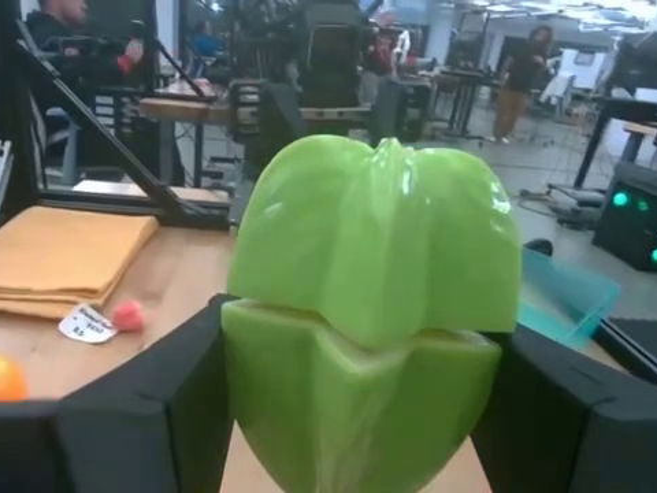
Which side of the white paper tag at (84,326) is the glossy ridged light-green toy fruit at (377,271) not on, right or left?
Left
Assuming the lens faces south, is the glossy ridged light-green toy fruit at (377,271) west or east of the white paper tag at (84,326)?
West
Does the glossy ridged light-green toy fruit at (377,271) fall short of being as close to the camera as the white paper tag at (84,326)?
No
